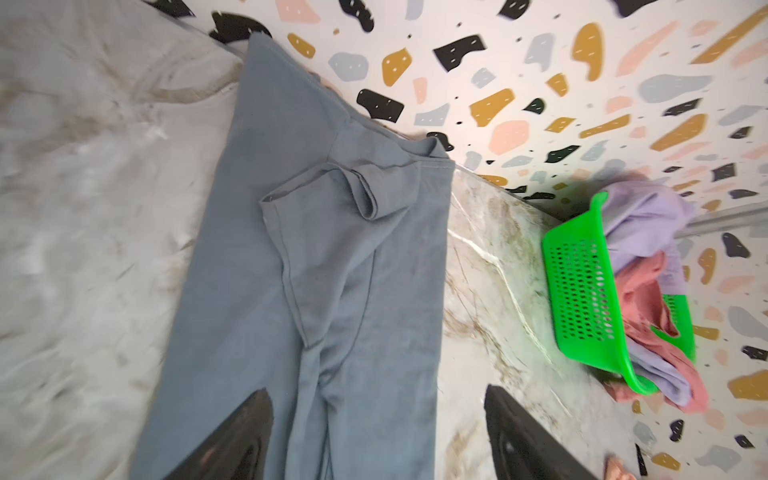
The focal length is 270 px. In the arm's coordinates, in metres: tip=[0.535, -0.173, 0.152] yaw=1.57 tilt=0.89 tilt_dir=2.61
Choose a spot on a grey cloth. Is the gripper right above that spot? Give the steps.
Grey cloth: pixel (310, 312)
Where the gripper would land: (279, 365)
Gap right in the image ~ 0.022 m
Gap up in the image ~ 0.038 m
Image right, in the arm's axes = (cos(yaw), sin(yaw)) = (cos(1.57), sin(1.57)) = (0.001, 1.000)
Image up, in the arm's axes = (-sin(yaw), cos(yaw)) = (-1.000, 0.001)
Move = gap right * image right + gap up * image up = 0.022 * (0.001, 1.000) + 0.038 * (-1.000, 0.001) = (-0.038, 0.022) m
Target = tip + move = (0.535, -0.173) + (-0.038, 0.022) = (0.497, -0.151) m
Distance to move = sqrt((-0.038)**2 + 0.022**2) = 0.044 m
Lined up (within 0.02 m)? 0.044 >= 0.02, so no
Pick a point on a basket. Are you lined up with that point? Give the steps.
Basket: pixel (590, 337)
Where the gripper would land: (279, 365)
Gap right in the image ~ 0.398 m
Gap up in the image ~ 0.014 m
Image right, in the arm's axes = (cos(yaw), sin(yaw)) = (cos(1.57), sin(1.57)) = (0.001, 1.000)
Image up, in the arm's axes = (-sin(yaw), cos(yaw)) = (-1.000, 0.001)
Move = gap right * image right + gap up * image up = 0.398 * (0.001, 1.000) + 0.014 * (-1.000, 0.001) = (-0.014, 0.398) m
Target = tip + move = (0.535, -0.173) + (-0.014, 0.398) = (0.521, 0.225) m
Distance to move = sqrt((-0.014)**2 + 0.398**2) = 0.398 m
Lined up (within 0.02 m)? 0.398 >= 0.02, so no
